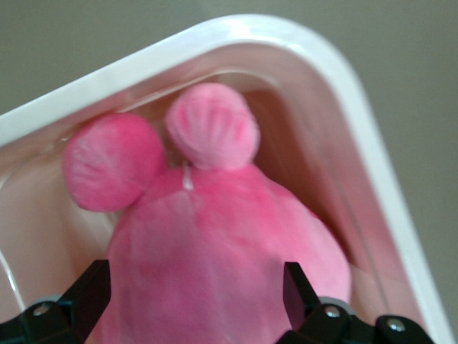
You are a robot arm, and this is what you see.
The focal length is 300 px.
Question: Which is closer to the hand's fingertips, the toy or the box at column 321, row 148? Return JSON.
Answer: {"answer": "toy"}

